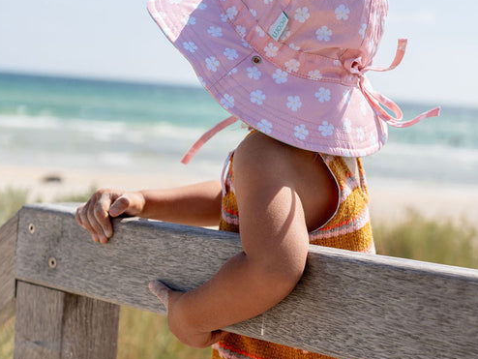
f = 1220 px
Determine whether the bow on hat at pixel column 379, row 100 is narrower than 0.21 m. True or false? true
Please tell me the depth of the hat brim at pixel column 265, row 81 as seen from the camera. Roughly is fine. Reply in plain English. Approximately 1.2 m.
